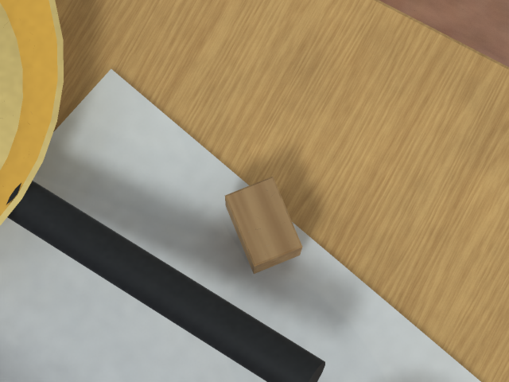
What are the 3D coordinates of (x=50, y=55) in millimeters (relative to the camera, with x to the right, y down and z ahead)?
(-102, -68, 655)

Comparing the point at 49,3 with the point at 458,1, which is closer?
the point at 49,3

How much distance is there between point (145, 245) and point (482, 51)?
0.468 m

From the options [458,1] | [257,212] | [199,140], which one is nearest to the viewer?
[257,212]

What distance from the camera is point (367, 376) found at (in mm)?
663

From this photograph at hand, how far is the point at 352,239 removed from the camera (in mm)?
678

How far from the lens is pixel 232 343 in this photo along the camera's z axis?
601mm

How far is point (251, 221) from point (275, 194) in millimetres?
18

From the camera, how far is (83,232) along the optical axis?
625 millimetres

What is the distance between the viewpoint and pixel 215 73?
2.272 ft

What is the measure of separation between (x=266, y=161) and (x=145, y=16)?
102 mm

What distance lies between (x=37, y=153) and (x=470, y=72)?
9.10 inches

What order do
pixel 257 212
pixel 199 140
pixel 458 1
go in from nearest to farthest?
pixel 257 212, pixel 199 140, pixel 458 1

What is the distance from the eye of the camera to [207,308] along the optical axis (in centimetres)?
60.6

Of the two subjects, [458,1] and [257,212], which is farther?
[458,1]

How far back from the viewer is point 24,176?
2.102 ft

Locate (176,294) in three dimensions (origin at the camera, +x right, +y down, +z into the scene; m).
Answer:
(-0.036, 0.048, 0.610)

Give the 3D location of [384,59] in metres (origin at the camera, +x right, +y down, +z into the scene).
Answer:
(0.069, -0.070, 0.695)

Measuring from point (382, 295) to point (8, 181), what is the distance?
0.199 metres

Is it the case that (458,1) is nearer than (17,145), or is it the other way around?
(17,145)

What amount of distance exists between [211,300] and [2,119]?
0.525 ft

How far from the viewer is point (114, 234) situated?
0.628 metres

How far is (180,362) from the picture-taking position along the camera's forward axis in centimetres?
66.3
